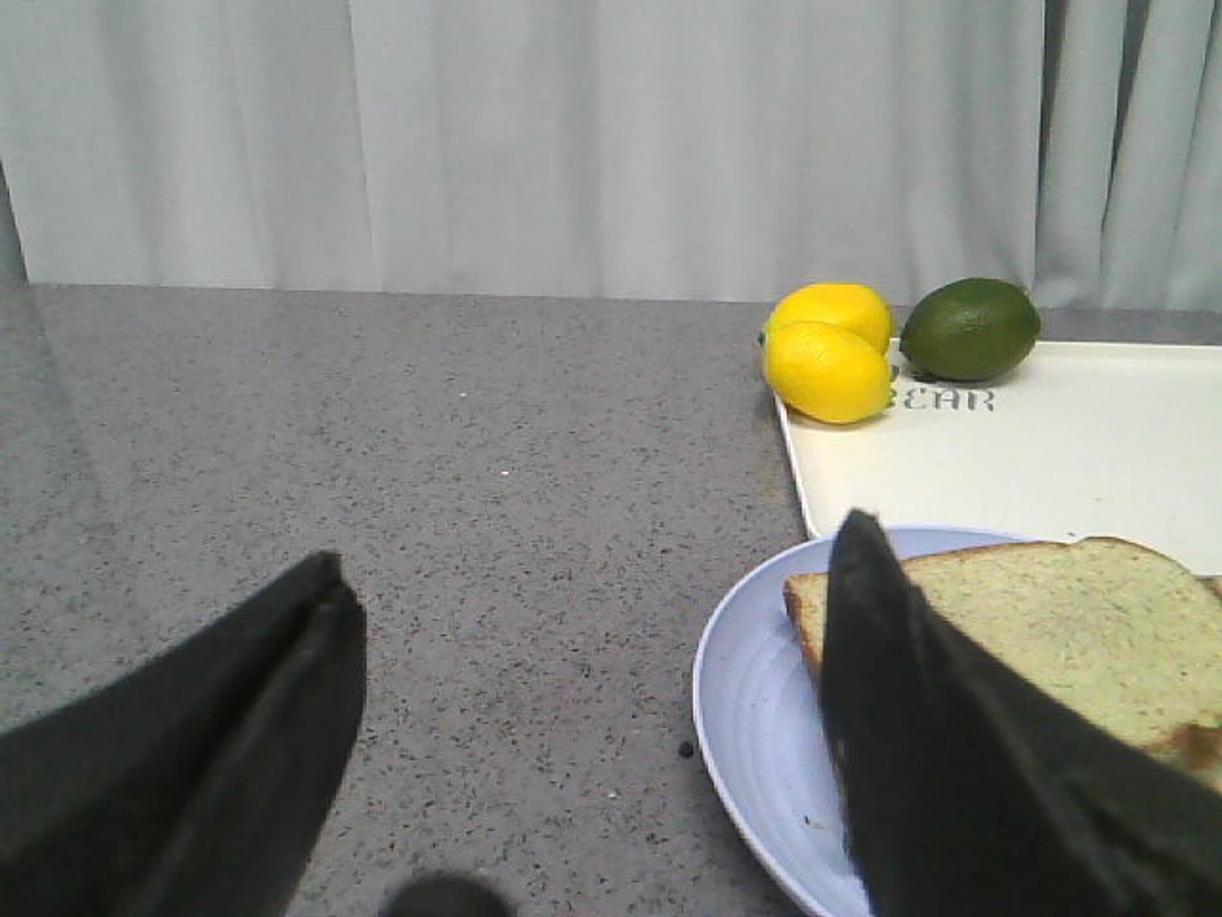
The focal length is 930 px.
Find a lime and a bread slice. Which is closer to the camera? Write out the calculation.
Lime: pixel (974, 329), depth: about 59.6 cm
Bread slice: pixel (1096, 619), depth: about 33.2 cm
Depths: 33.2 < 59.6
Closer to the camera: bread slice
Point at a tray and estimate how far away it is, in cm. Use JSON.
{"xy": [1096, 440], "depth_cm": 56.3}
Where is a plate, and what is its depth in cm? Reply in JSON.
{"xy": [753, 692], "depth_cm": 36.5}
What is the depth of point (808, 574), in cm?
38.2
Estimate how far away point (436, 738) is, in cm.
35.5
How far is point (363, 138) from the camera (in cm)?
70.9
